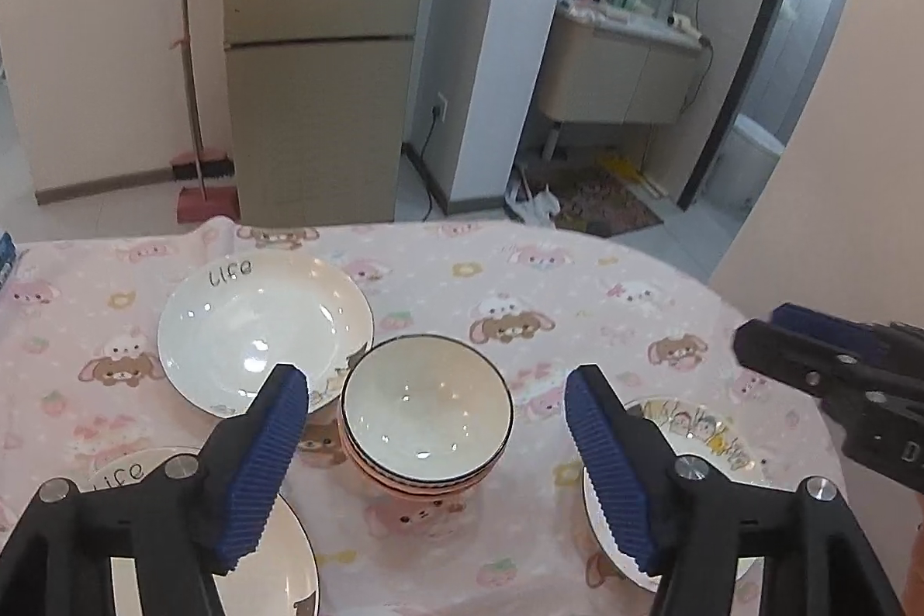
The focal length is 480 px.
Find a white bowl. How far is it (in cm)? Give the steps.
Position in the image: (427, 404)
Edge pixels: (343, 398), (512, 419)
Size in pixels = √((512 − 343)² + (419 − 398)²) = 170 px
True size ≈ 11.7 cm
Depth = focal length × true size / size in pixels = 480 × 11.7 / 170 = 33.0 cm
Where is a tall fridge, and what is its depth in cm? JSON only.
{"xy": [336, 100], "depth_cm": 125.9}
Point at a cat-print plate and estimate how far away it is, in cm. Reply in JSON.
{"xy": [693, 429], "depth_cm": 39.8}
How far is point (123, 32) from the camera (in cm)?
123.3
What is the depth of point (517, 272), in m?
0.558
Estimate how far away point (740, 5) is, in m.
1.575
